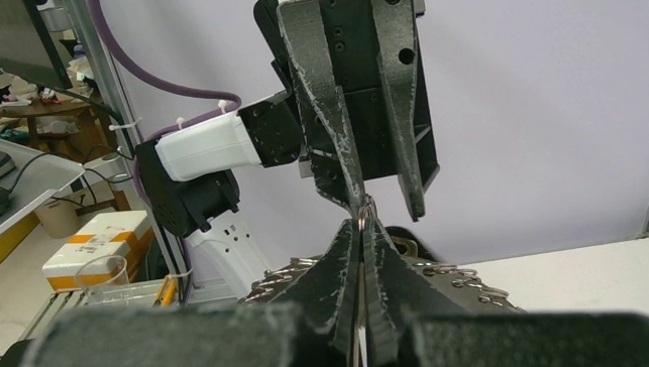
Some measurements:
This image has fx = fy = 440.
What's the z-distance of the spot at pixel <119, 115> from the camera? Reply in plain English. The estimated depth of the spot at pixel <119, 115> from the camera is 72.8 cm.
If I drew a straight line from the spot at pixel <390, 319> to the spot at pixel <458, 182>, how long would it be? Reply in plain English. From the spot at pixel <390, 319> to the spot at pixel <458, 182> it is 80.3 cm.
For this image, determine the depth of the spot at pixel <390, 319>. Reply in plain English. Seen from the camera, the spot at pixel <390, 319> lies at a depth of 6.9 cm.
